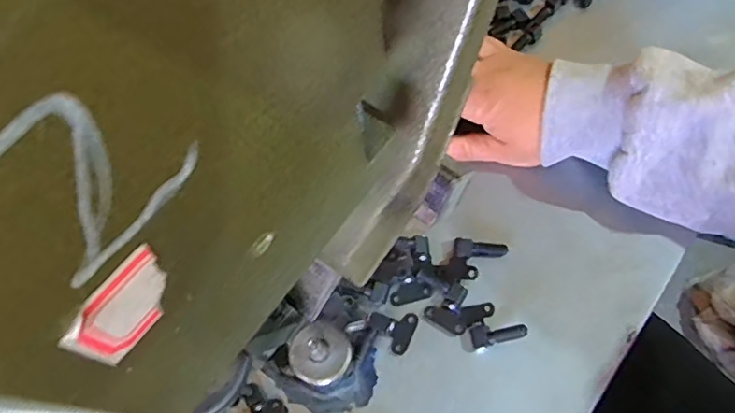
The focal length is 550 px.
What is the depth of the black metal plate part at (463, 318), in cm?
36.6
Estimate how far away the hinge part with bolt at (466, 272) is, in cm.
37.7
